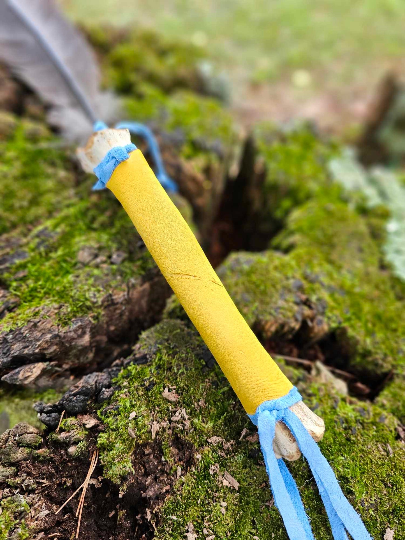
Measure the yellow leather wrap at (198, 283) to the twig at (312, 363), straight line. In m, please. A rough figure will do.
about 0.08 m
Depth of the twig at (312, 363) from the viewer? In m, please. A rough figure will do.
about 0.23 m
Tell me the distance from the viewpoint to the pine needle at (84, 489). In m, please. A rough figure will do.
about 0.18 m
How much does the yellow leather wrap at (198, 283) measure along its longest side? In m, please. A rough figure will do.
about 0.13 m
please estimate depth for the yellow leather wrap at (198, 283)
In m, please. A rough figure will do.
about 0.19 m
